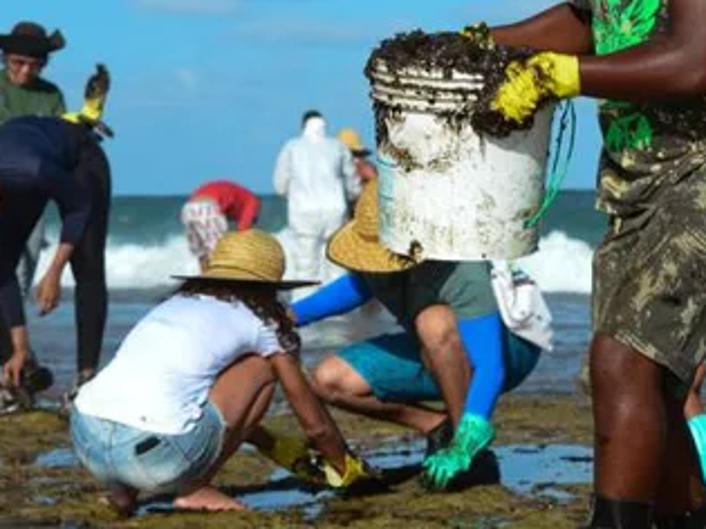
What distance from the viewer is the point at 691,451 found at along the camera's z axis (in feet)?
16.4

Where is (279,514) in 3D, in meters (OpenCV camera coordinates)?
(-0.27, 0.90, 7.41)

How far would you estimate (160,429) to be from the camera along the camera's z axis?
279 inches

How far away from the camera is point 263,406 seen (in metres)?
7.38

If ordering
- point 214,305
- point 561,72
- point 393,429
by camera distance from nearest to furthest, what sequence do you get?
1. point 561,72
2. point 214,305
3. point 393,429

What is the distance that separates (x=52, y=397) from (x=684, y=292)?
8132mm

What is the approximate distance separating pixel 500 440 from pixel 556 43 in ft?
16.0

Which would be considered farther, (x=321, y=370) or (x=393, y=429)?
(x=393, y=429)

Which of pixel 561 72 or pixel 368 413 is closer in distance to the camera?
pixel 561 72

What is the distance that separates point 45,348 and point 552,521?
9.70 meters

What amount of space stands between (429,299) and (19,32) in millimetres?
4207

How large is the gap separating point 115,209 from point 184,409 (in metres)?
61.7

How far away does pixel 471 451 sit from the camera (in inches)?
307

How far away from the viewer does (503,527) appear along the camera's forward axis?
6864 millimetres

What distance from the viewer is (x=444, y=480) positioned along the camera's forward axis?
7.71m

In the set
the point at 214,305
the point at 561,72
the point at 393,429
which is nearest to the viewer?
the point at 561,72

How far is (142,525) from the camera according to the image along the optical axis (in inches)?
283

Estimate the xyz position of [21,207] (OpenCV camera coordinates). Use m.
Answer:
(-1.66, -0.29, 10.25)

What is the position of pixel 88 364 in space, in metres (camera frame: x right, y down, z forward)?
(-1.42, 0.53, 11.02)

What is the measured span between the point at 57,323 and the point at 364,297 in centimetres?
1105

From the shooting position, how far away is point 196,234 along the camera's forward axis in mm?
14523

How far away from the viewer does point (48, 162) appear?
33.7 ft
